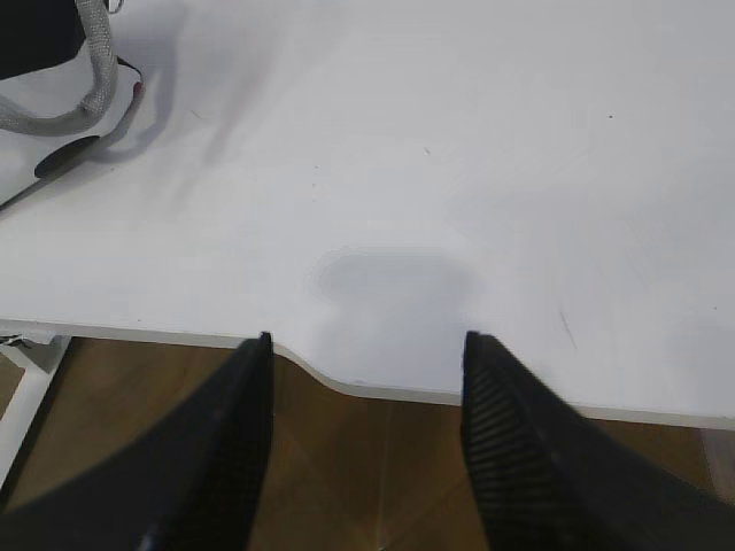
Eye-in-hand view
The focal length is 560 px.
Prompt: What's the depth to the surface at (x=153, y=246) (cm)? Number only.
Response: 39.4

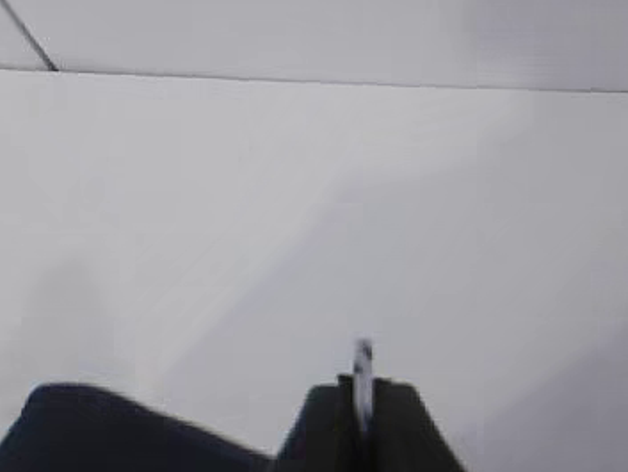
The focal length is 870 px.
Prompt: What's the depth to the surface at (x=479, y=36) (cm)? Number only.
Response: 43.8

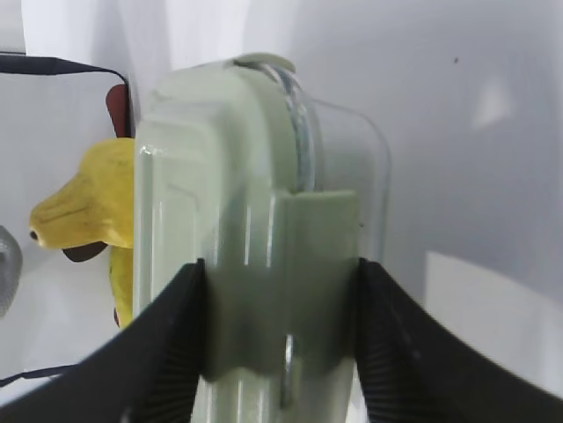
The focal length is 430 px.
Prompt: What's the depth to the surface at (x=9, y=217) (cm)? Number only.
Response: 30.4

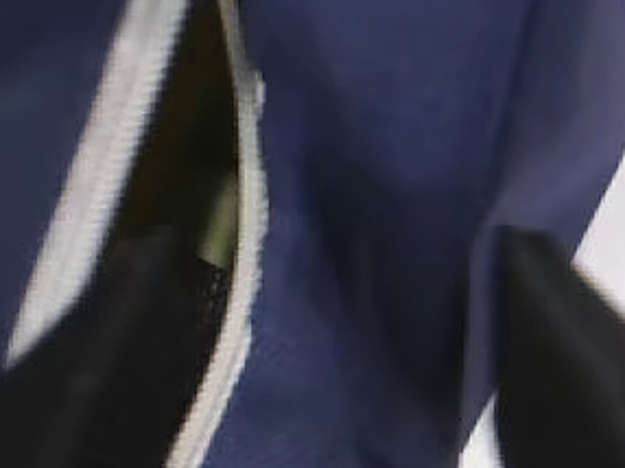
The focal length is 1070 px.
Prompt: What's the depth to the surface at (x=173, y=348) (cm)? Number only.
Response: 11.8

